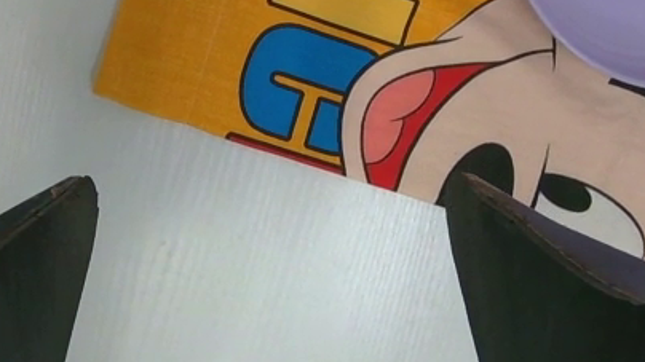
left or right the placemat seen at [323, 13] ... Right.
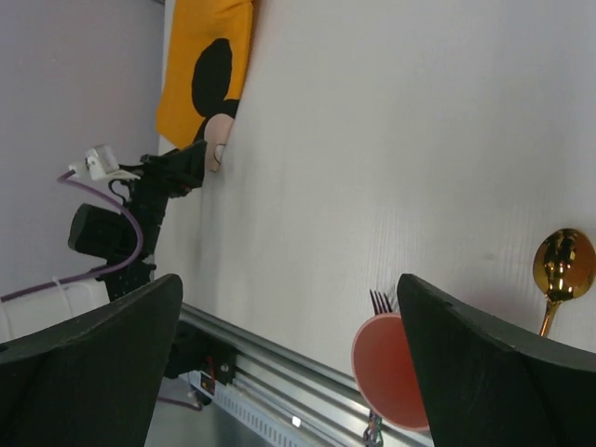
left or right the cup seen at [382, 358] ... Right.
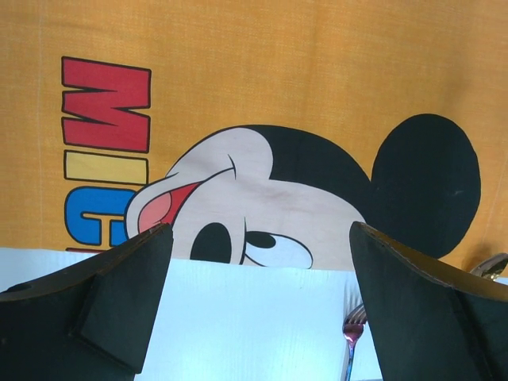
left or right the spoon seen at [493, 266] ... Right.
